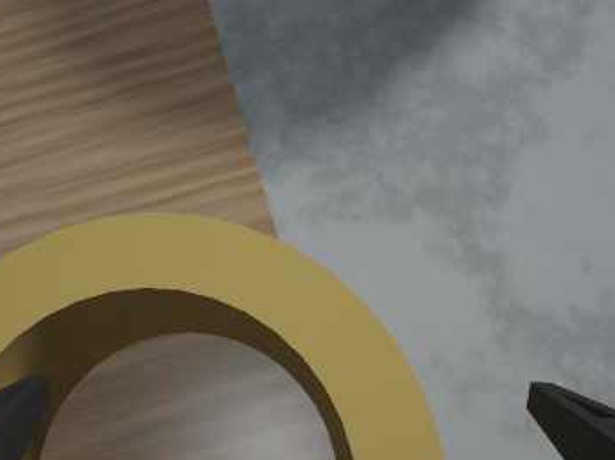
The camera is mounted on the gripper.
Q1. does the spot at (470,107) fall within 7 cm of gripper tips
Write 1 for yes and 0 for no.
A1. 0

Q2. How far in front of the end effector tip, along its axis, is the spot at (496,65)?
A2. 7.3 cm

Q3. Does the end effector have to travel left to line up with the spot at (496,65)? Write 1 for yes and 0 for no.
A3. 0

